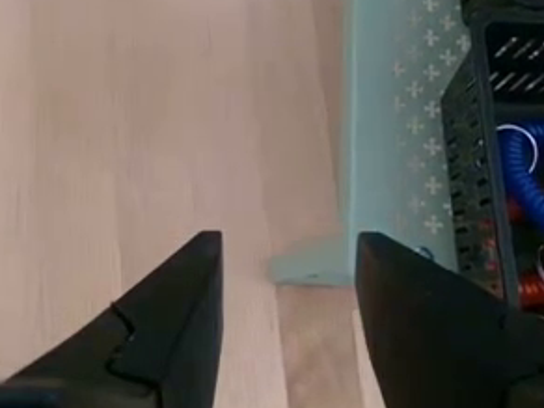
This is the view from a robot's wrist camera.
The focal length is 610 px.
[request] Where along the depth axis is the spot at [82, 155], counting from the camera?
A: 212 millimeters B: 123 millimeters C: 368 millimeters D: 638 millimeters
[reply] C
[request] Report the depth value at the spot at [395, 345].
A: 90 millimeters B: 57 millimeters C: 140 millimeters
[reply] A
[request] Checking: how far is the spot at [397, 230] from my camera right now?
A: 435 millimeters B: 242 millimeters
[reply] B
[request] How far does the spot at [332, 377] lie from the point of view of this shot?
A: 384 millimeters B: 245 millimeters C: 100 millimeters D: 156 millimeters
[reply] A
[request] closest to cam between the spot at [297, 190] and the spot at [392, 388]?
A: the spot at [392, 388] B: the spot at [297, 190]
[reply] A
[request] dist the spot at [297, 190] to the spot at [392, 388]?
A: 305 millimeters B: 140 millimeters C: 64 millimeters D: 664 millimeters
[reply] A
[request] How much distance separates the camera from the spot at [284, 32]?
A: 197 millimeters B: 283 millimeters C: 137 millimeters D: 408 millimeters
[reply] D
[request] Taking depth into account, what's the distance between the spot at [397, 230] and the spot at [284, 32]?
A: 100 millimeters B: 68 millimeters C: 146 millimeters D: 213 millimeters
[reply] D
